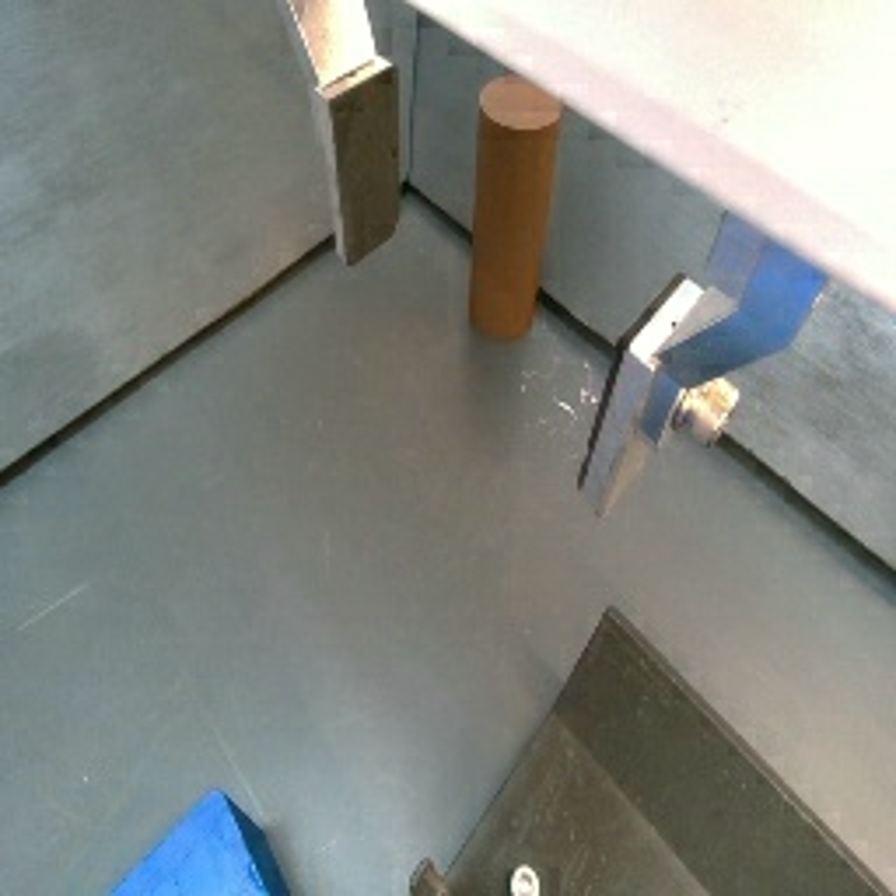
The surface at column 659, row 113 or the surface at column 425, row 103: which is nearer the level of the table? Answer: The surface at column 425, row 103
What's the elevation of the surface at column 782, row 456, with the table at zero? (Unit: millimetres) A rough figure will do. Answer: About 16 mm
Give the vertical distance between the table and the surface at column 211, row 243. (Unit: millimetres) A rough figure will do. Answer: About 30 mm
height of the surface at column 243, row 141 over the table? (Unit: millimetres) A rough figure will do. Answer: About 54 mm
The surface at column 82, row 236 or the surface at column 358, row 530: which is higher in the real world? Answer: The surface at column 82, row 236
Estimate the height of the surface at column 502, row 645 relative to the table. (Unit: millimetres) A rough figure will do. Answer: About 0 mm
